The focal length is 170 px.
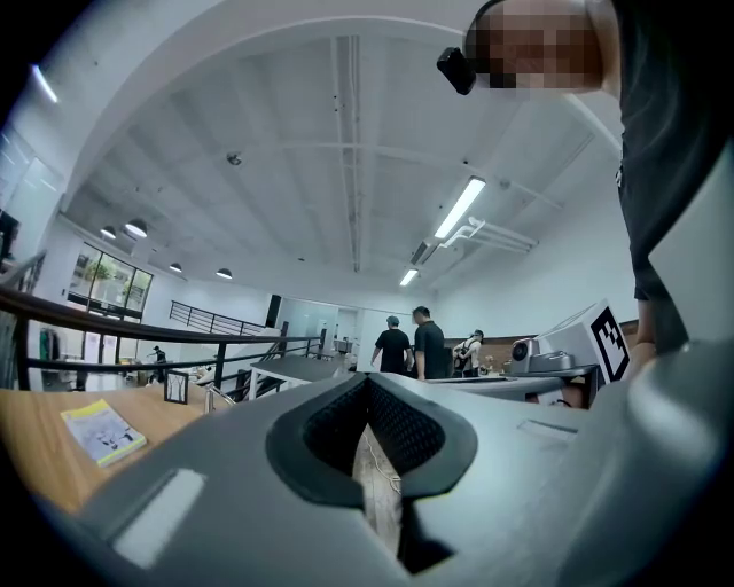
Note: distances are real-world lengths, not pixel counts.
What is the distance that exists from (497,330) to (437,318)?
2733mm

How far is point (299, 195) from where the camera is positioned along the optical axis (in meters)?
3.077

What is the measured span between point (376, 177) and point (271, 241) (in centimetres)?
414.2

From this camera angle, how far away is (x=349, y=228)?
3.738 m

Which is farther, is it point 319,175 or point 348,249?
point 348,249

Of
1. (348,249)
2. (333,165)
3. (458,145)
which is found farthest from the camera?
(348,249)

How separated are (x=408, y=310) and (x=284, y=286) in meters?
4.542

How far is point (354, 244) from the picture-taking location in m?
4.513

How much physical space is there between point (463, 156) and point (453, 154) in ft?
0.492

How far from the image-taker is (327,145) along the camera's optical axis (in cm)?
152.9

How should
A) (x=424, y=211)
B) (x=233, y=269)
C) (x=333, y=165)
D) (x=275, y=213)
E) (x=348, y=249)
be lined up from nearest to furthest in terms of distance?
(x=333, y=165), (x=424, y=211), (x=275, y=213), (x=348, y=249), (x=233, y=269)

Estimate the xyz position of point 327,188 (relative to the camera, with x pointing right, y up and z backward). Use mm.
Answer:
(-723, 1873, -2864)

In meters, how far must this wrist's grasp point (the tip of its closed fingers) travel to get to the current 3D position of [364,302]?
5.949

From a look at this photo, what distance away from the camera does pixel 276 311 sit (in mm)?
6007

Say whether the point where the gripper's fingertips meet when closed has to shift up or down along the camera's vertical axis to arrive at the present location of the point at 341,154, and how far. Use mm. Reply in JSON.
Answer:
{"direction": "up", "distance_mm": 1897}

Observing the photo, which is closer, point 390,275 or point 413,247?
point 413,247

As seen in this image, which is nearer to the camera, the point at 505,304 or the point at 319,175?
the point at 319,175

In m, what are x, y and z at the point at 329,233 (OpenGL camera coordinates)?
(-0.962, 1.485, -4.299)

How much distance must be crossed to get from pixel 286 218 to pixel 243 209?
113.5 cm

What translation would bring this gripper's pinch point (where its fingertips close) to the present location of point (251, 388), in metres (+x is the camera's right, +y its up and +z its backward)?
(-1.151, -0.918, -1.288)

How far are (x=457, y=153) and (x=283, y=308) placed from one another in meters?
6.792

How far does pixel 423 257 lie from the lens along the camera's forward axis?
332.4 centimetres

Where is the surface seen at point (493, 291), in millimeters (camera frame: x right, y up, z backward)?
(2907, -29, -3457)

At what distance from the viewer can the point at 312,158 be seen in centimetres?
226.2

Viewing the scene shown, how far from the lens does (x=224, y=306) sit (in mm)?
5524

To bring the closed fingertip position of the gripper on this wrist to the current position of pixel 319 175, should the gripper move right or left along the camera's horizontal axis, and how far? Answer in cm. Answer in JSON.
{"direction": "left", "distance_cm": 81.9}

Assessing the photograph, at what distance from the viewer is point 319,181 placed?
8.898ft
